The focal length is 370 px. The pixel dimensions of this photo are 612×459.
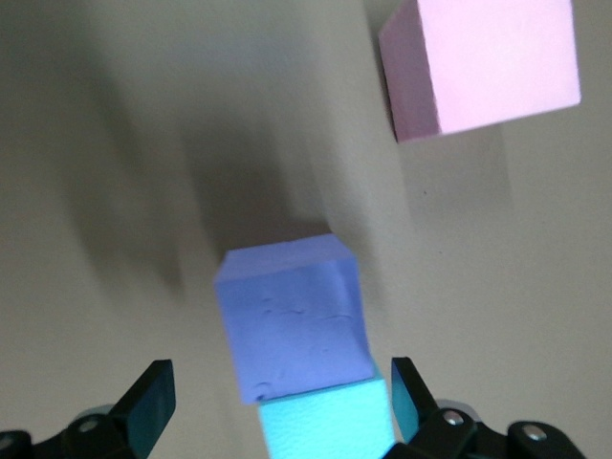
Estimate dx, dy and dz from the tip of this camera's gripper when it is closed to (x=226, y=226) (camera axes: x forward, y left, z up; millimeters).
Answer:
(45, 36, 62)

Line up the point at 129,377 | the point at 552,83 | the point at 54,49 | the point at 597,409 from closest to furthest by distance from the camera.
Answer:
the point at 552,83, the point at 54,49, the point at 129,377, the point at 597,409

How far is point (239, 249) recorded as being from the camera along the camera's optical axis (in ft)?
0.695

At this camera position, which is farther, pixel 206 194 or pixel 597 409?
pixel 597 409

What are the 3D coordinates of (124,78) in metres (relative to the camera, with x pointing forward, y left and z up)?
(0.191, 0.096, 0.079)

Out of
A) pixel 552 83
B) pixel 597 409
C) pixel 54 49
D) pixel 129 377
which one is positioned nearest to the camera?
pixel 552 83

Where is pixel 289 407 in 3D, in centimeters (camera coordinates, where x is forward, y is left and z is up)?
(16.3, 0.8, -7.8)

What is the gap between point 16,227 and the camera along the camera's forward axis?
200 millimetres

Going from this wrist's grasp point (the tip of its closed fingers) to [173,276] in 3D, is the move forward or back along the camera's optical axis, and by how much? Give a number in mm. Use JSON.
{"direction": "forward", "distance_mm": 48}

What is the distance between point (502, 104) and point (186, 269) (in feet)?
0.581

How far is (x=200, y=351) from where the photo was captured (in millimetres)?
221

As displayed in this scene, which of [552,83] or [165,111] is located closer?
[552,83]

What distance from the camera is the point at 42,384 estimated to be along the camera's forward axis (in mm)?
217

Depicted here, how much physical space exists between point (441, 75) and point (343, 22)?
76 millimetres

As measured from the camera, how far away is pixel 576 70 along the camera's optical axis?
148 mm

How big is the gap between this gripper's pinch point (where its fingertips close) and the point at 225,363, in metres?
0.075

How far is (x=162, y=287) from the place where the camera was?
212mm

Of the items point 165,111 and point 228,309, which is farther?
point 165,111

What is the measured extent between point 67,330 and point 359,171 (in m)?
0.191

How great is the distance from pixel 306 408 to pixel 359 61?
0.176 metres

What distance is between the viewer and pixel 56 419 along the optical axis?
222mm

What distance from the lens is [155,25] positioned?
0.616 feet

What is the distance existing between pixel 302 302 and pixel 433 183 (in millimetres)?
110

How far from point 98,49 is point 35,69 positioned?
33 mm

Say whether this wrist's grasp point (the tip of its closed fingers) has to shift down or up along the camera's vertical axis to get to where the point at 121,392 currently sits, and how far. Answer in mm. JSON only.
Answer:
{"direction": "down", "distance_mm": 38}

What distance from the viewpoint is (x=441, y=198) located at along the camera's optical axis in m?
0.216

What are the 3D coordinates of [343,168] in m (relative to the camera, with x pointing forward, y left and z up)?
(0.208, -0.020, 0.035)
